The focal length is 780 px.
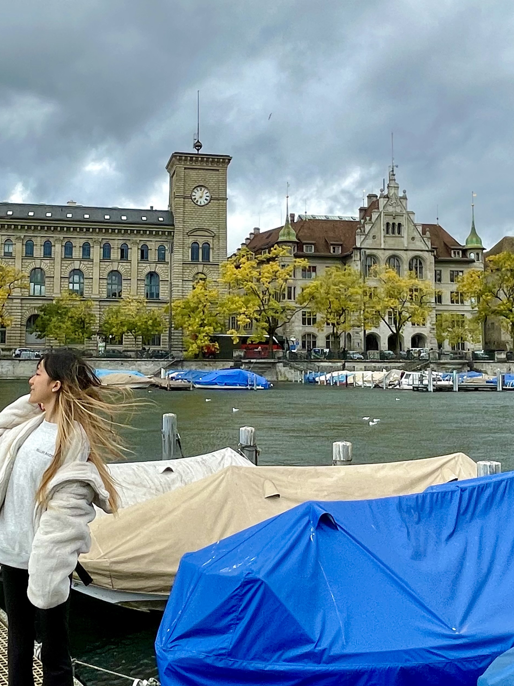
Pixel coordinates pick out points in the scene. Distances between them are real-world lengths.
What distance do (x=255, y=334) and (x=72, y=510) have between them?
7196 centimetres

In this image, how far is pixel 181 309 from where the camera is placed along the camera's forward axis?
77.1 metres

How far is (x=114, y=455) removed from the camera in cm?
458

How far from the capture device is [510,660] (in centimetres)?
454

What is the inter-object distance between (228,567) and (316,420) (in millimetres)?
29890

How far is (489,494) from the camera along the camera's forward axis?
300 inches

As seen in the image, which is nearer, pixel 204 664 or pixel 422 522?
pixel 204 664

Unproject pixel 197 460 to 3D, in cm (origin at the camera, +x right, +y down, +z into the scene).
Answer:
(-98, 191, 1287)

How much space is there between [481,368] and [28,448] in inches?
3096

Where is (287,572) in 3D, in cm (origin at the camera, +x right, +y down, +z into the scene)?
(23, 178, 622)

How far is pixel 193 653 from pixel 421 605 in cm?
181

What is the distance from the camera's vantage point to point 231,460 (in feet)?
43.6

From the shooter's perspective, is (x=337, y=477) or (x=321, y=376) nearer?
(x=337, y=477)

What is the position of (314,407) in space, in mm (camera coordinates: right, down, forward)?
(3177, 3575, 43752)

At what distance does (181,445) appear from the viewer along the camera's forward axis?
24.4 metres

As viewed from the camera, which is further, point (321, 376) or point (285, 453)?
point (321, 376)

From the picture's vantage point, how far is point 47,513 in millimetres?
4241

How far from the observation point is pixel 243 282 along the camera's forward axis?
244ft

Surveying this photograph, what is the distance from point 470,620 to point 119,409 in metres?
3.43

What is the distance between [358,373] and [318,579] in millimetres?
64380

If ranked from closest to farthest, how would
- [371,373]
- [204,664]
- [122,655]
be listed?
[204,664], [122,655], [371,373]

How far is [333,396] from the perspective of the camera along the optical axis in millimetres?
53750

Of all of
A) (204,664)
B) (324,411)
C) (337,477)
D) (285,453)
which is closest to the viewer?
(204,664)
